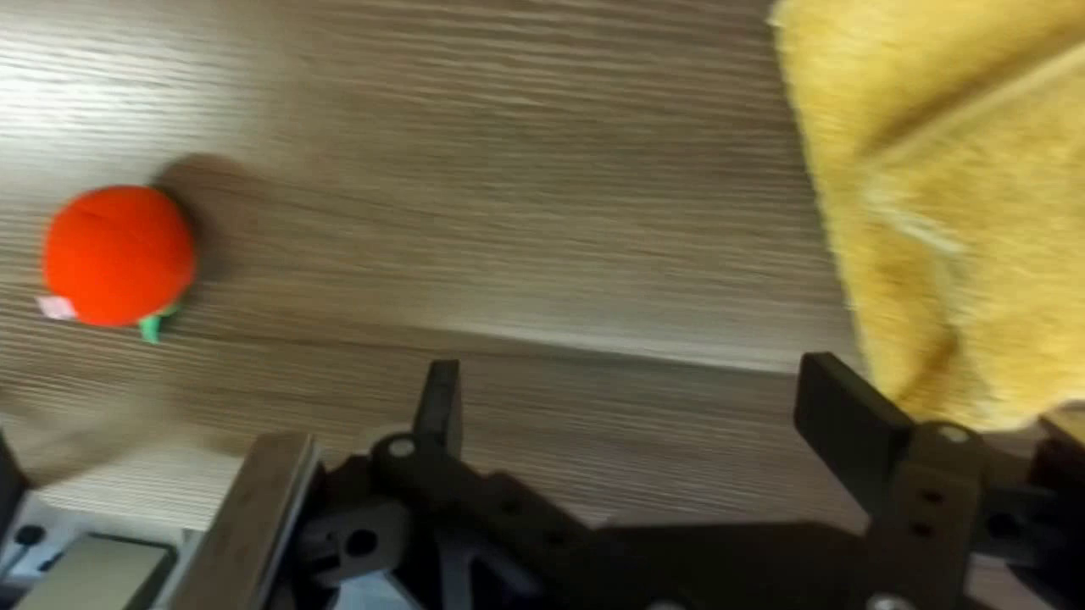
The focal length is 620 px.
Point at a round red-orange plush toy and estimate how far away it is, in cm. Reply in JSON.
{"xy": [119, 263], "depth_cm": 24.8}
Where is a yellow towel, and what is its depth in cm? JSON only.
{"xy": [936, 83], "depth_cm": 18.6}
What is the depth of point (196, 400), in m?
0.326
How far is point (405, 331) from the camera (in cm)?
27.6
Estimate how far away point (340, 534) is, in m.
0.099
